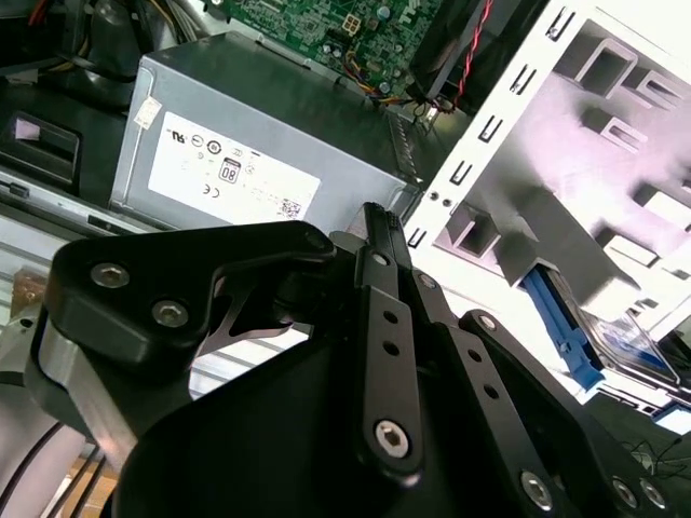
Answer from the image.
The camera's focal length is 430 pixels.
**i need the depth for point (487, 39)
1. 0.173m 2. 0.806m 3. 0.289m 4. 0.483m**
1

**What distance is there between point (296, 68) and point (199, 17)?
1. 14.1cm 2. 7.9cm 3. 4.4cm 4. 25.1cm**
2

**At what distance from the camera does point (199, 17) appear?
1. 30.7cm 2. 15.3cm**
1

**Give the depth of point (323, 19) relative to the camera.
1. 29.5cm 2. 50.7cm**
1

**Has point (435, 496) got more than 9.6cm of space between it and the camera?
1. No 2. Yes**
1

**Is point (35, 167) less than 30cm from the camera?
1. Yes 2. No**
1

